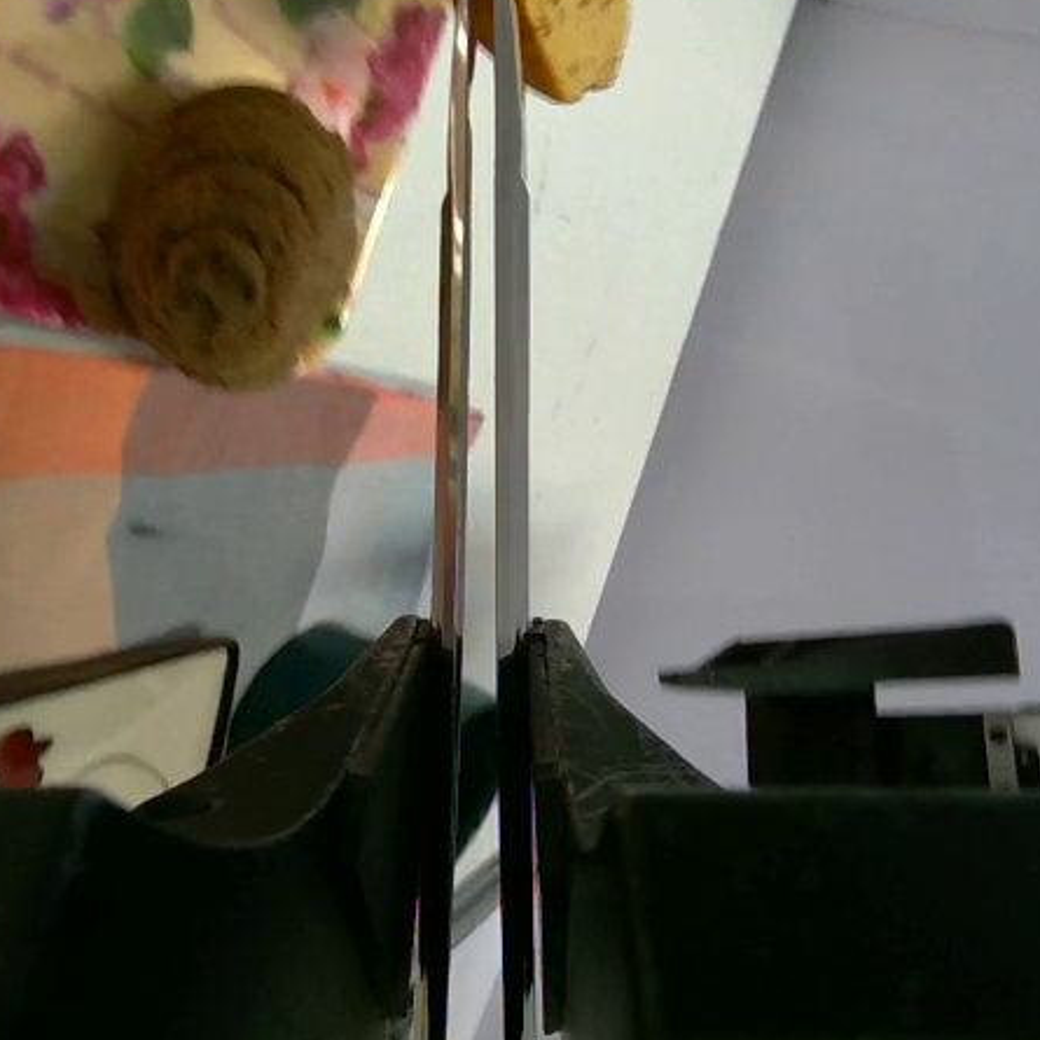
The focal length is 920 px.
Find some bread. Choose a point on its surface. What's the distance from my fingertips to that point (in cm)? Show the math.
Where the fingertips would meet: at (482, 638), depth ~ 14.9 cm
Bread: at (230, 234), depth ~ 19.8 cm
Ahead = object depth - fingertip depth = 19.8 - 14.9 = 4.9 cm
Right of the fingertips ~ -5.6 cm
Down from the fingertips ~ -8.2 cm
Straight-line distance = sqrt(ahead**2 + right**2 + down**2) = sqrt(4.9**2 + (-5.6)**2 + (-8.2)**2) = 11.1 cm
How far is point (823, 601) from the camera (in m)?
0.705
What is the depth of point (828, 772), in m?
0.340
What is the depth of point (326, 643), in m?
0.371
